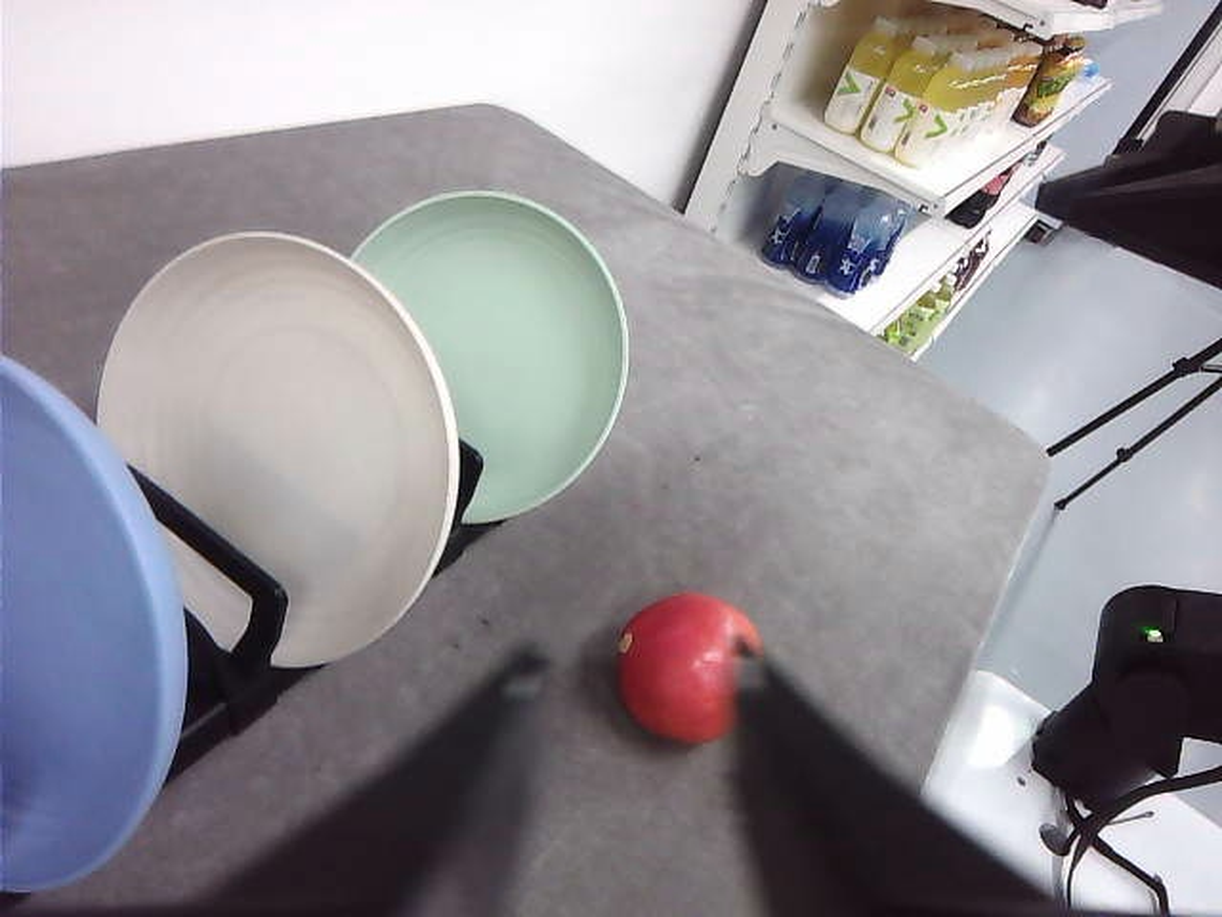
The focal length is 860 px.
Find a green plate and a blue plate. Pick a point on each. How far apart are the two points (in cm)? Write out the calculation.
Green plate: at (510, 297), depth ≈ 55.0 cm
Blue plate: at (90, 606), depth ≈ 30.6 cm
Difference across the image ≈ 19.0 cm
Depth difference = 55.0 - 30.6 = 24.4 cm
Total distance = √(difference across the image² + depth difference²) = √(19.0² + 24.4²) = 30.9 cm
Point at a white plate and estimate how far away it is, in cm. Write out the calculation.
Location: (273, 386)
Opposite edges: (174, 262), (417, 593)
Size in the image = √((417 - 174)² + (593 - 262)²) = 411 px
Real size ≈ 19.8 cm
Depth = focal length · real size / size in the image = 860 · 19.8 / 411 = 41.4 cm
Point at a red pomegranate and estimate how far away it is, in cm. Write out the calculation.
Location: (680, 644)
Opposite edges: (656, 733), (707, 597)
Size in the image = √((707 - 656)² + (733 - 597)²) = 145 px
Real size ≈ 7.7 cm
Depth = focal length · real size / size in the image = 860 · 7.7 / 145 = 45.7 cm
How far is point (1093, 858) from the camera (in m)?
0.521
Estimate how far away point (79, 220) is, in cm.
64.9
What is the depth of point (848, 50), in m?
1.662
